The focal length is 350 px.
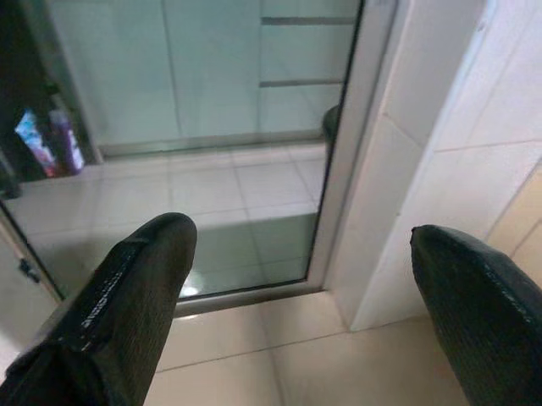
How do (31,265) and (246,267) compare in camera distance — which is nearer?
(31,265)

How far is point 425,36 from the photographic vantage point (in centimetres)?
46.3

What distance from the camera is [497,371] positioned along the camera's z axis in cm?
6.5

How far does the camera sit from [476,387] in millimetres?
71

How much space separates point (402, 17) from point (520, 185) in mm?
407

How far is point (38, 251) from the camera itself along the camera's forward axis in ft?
2.761

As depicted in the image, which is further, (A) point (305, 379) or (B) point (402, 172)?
(A) point (305, 379)

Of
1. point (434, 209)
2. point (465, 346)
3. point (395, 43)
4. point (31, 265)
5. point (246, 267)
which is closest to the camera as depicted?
point (465, 346)

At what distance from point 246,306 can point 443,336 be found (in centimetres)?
87.1

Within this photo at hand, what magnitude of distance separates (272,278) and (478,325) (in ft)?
3.122

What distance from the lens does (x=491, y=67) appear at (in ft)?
1.489

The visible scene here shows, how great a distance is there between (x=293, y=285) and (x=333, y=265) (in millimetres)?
130

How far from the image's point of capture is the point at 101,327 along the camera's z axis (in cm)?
5.8

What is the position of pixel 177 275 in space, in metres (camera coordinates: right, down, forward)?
(-0.026, 0.018, 0.091)

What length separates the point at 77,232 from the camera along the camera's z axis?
2.824 feet

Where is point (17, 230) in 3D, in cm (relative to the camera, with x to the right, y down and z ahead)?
(-57.4, 5.3, 76.3)

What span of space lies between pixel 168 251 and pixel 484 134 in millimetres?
588

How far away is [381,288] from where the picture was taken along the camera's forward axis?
2.638 feet

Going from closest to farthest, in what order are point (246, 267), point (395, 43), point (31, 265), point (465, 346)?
point (465, 346)
point (395, 43)
point (31, 265)
point (246, 267)

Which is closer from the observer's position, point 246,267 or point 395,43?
point 395,43

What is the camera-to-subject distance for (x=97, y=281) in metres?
0.065

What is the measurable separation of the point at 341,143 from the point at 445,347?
60.8cm

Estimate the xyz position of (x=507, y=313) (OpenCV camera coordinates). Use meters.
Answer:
(0.043, 0.020, 0.063)
